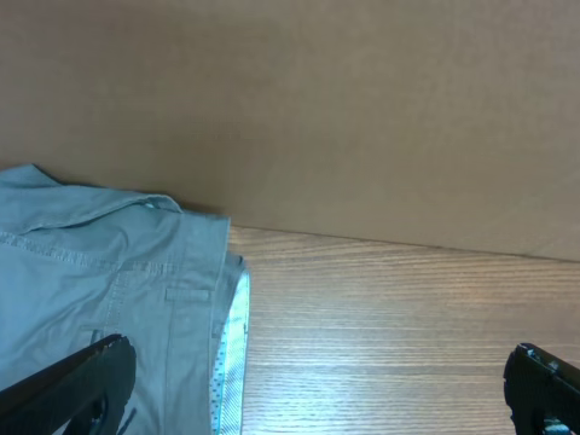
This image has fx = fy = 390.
Query: Which one is deeper in the image, point (151, 116) or point (62, 228)?
Result: point (62, 228)
